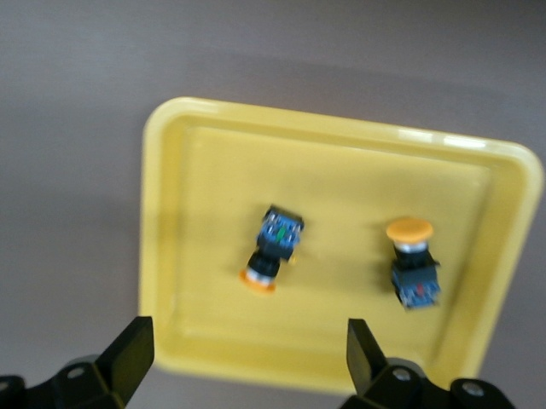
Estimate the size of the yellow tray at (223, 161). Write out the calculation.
Real size: about 33.5 cm
Opposite edges: (141, 228), (510, 279)
Apparent size = sqrt((510 - 141)^2 + (279 - 228)^2) = 373 px
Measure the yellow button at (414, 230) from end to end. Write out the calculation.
Real size: about 3.8 cm
Opposite edges: (386, 230), (432, 230)
Apparent size = 432 - 386 = 46 px
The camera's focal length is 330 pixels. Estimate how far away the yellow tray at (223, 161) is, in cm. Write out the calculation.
Distance from the camera = focal length * real size / apparent size = 330 * 33.5 / 373 = 29.6 cm
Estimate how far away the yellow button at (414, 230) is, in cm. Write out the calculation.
Distance from the camera = focal length * real size / apparent size = 330 * 3.8 / 46 = 27.3 cm
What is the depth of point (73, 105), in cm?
29.2
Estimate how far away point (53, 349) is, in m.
0.358
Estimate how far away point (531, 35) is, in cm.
26.8
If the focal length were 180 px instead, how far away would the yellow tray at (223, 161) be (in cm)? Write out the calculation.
Distance from the camera = focal length * real size / apparent size = 180 * 33.5 / 373 = 16.2 cm
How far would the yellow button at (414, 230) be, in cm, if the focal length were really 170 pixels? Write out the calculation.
Distance from the camera = focal length * real size / apparent size = 170 * 3.8 / 46 = 14.0 cm
